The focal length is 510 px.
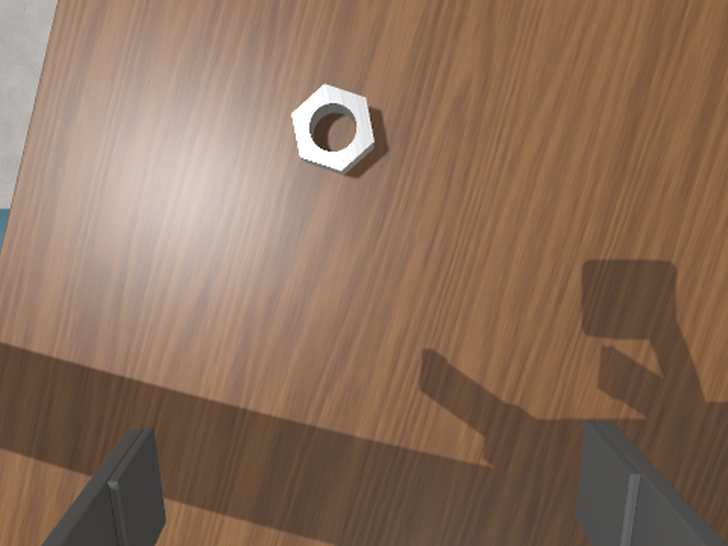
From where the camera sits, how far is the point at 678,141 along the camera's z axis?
0.278m

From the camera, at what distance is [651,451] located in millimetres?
290

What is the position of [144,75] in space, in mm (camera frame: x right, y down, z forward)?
(-122, -110, 278)

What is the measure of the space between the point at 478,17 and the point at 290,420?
24.4 cm

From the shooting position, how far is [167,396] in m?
0.291

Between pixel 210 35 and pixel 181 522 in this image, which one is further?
pixel 181 522

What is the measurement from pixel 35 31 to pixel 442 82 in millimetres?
1108

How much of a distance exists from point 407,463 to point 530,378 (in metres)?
0.084

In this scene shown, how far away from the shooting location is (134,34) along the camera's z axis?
276mm

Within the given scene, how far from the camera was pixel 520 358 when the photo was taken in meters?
0.287

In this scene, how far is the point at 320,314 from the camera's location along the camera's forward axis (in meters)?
0.287

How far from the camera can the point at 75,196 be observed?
28.3cm

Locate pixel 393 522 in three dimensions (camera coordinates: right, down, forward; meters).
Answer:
(0.017, 0.143, 0.295)

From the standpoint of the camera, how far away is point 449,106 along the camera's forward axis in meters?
0.278

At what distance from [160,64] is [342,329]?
178 mm

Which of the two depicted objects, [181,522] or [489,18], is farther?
[181,522]
